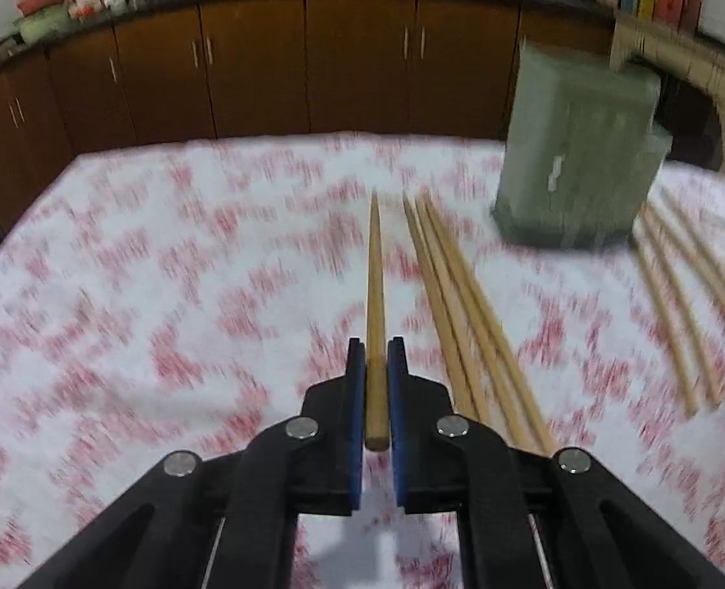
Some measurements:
[INFO] depth at the point at (432, 578) (meters): 0.143
[INFO] closer: the point at (95, 513) or the holder at (577, 156): point at (95, 513)
[INFO] line length the holder at (577, 156) to the desk at (120, 298) (meters): 0.337
[INFO] the desk at (120, 298) depth (from camera) (meters): 0.249
[INFO] the point at (621, 98) observed depth (meters): 0.190
[INFO] the point at (103, 22) depth from viewpoint (meters): 0.979
[INFO] distance between the point at (95, 513) and the point at (103, 22) (meters): 1.627
